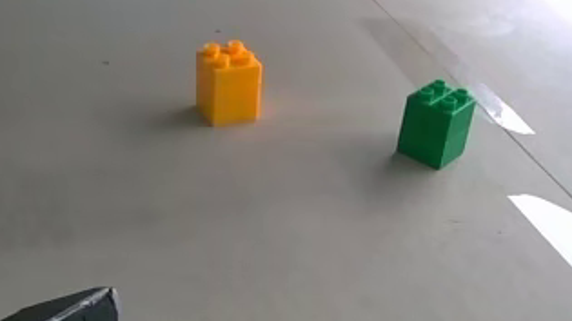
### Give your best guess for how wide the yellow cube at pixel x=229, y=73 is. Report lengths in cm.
4.0 centimetres

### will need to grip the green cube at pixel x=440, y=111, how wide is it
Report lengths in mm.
39 millimetres

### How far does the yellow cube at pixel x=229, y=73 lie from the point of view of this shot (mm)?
429 millimetres

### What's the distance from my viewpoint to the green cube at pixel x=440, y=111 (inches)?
16.1 inches

